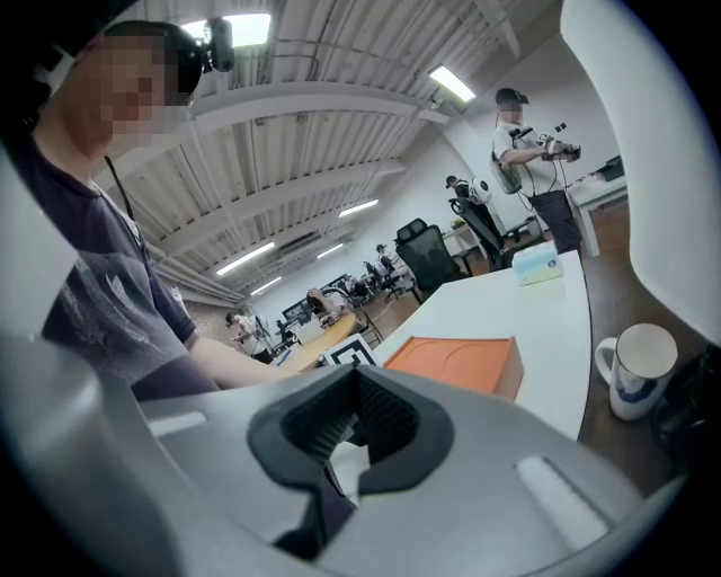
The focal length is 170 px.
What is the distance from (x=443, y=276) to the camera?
155.5 cm

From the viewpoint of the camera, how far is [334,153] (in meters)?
2.23

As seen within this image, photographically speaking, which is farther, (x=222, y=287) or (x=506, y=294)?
(x=222, y=287)

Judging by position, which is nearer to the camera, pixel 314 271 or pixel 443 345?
pixel 443 345

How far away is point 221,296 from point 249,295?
0.86 meters

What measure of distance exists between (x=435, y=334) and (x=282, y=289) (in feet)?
16.66

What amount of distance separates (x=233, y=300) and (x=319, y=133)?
4.66 metres

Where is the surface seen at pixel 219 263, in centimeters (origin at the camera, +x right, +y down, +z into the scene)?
(-309.8, -48.8, 307.7)

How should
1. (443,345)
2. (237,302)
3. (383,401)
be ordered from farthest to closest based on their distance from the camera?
(237,302) > (443,345) > (383,401)

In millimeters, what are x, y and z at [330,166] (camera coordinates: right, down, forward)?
(-507, -2012, 2504)

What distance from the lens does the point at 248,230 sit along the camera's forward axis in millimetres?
2772

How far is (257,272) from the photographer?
4.24m

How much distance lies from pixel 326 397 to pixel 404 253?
179.4cm

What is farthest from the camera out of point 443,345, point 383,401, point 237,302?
point 237,302

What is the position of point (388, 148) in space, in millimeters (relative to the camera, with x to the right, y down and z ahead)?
(530, -2664, 2753)

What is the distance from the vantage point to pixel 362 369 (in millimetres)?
79

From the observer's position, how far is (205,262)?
2711 mm

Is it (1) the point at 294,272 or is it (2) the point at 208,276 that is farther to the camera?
(1) the point at 294,272

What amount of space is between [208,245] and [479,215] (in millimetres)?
4069

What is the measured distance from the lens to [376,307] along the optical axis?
410.9cm

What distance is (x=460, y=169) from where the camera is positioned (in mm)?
2623

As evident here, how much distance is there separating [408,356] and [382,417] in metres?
0.36

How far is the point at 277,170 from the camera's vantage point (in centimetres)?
196.5
